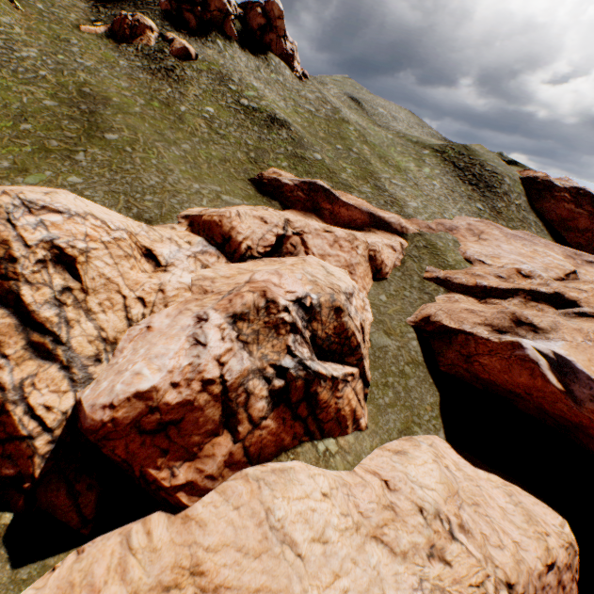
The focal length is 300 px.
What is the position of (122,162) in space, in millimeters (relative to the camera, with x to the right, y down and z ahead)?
(-15122, -11674, 26123)

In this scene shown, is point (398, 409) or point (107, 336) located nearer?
point (107, 336)

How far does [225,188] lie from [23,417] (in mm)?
24165

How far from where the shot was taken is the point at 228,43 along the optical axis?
46799mm

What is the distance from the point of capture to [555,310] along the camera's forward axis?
27.4 metres

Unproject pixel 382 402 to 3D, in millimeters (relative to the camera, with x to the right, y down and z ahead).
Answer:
(5751, 7093, 20244)

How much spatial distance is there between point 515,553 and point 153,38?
203 ft

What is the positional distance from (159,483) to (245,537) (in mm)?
4086

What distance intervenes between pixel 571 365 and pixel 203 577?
75.5 feet

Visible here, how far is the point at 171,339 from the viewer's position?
14.4 m

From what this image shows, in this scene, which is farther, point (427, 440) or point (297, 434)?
point (427, 440)

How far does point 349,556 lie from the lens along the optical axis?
1210cm

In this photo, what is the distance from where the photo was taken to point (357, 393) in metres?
18.4

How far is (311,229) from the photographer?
26239 mm

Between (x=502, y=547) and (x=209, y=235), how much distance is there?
80.1 ft

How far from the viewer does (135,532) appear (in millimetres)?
11401

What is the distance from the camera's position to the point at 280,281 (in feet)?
57.1

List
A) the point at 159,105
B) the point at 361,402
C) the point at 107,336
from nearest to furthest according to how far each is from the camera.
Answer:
the point at 107,336 < the point at 361,402 < the point at 159,105

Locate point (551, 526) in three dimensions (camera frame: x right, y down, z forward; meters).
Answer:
(13.47, 12.18, 15.98)

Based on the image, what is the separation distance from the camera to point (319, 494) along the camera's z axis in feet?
44.3

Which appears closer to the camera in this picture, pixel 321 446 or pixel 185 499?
pixel 185 499

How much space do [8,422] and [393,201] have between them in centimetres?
3933

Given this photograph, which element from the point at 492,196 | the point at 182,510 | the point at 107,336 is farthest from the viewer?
the point at 492,196
